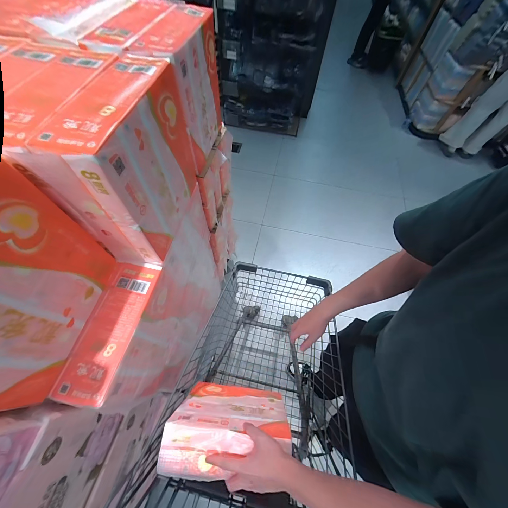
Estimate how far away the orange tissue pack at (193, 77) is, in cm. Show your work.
Opposite edges: (131, 43), (203, 170)
Physical size ≈ 38.3 cm
Apparent size = sqrt((203 - 131)^2 + (170 - 43)^2) = 146 px
Focal length ≈ 220 px
Depth = focal length * physical size / apparent size = 220 * 38.3 / 146 = 57.7 cm
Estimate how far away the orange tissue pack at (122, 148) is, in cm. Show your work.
Opposite edges: (35, 132), (162, 260)
Physical size ≈ 36.6 cm
Apparent size = sqrt((162 - 35)^2 + (260 - 132)^2) = 180 px
Depth = focal length * physical size / apparent size = 220 * 36.6 / 180 = 44.7 cm
